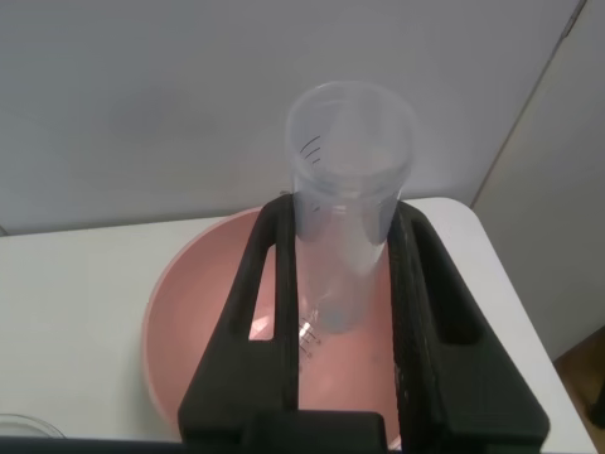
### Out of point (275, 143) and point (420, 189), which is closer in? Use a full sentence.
Comparing point (275, 143) with point (420, 189), the nearer to the camera is point (275, 143).

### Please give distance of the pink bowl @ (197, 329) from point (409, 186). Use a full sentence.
Measured point to point, the pink bowl @ (197, 329) and point (409, 186) are 208mm apart.

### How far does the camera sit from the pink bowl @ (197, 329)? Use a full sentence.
The range from the camera to the pink bowl @ (197, 329) is 238mm.

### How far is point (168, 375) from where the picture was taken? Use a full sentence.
The distance from the camera to point (168, 375) comes out to 201mm.

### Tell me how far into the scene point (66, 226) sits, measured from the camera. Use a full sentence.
From where the picture was taken, point (66, 226) is about 329mm away.

